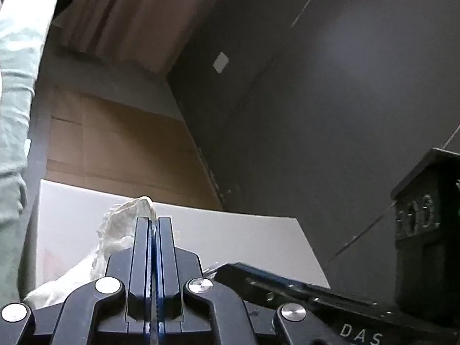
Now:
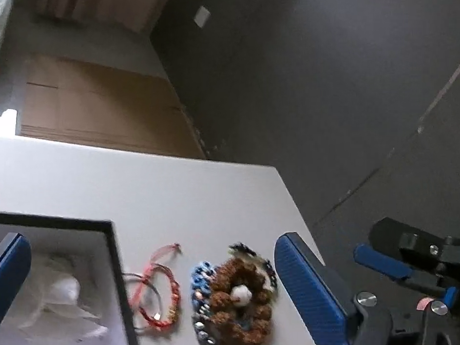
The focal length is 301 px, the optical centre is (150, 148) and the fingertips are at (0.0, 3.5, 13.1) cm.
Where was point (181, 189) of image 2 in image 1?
[217, 237]
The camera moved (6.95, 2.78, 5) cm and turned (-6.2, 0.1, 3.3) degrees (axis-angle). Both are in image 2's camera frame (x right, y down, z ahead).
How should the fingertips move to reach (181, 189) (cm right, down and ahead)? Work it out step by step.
Same point in image 1: (217, 237)
Lens distortion: too large to triangulate
Estimated depth ≈ 33.6 cm
Right of the camera = (x − centre x) × depth / focal length = (181 − 150) × 33.6 / 301 = 3.5 cm
Down from the camera = (y − centre y) × depth / focal length = (189 − 148) × 33.6 / 301 = 4.6 cm
From the fingertips = (right, down, depth) − fingertips = (3.5, 4.6, 33.6) − (0.0, 3.5, 13.1) = (3.5, 1.1, 20.5) cm
Would the fingertips close on that exact spot? no
